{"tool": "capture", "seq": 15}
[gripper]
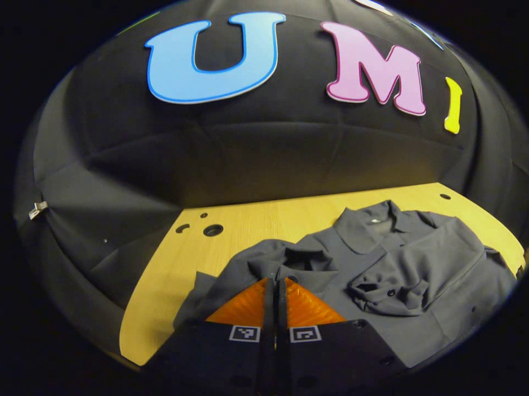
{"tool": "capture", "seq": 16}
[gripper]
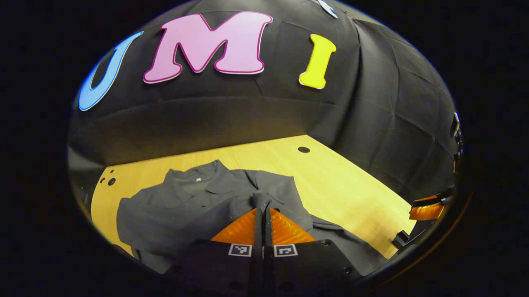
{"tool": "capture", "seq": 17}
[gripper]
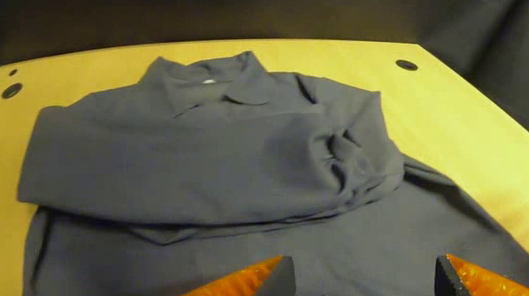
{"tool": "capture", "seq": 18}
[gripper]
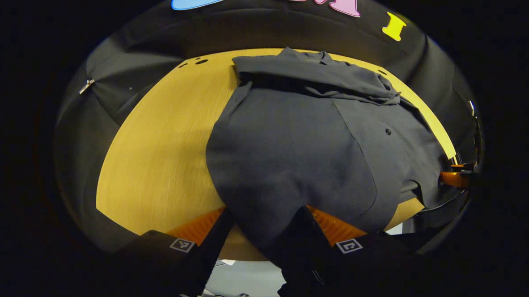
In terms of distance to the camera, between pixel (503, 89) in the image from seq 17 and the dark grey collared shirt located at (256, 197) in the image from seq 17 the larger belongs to pixel (503, 89) in the image from seq 17.
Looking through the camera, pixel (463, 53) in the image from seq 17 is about sixty-eight centimetres away.
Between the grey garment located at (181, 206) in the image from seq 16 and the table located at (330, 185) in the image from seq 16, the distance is forty-three centimetres.
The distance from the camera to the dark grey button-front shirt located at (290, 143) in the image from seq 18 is seventeen centimetres.
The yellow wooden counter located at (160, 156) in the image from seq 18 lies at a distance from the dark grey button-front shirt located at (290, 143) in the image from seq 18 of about nineteen centimetres.
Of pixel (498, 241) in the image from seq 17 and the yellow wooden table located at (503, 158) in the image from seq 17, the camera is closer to pixel (498, 241) in the image from seq 17.
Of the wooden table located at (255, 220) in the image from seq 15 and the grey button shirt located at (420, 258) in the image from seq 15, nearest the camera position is the grey button shirt.
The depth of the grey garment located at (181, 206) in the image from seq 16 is twenty-six centimetres.
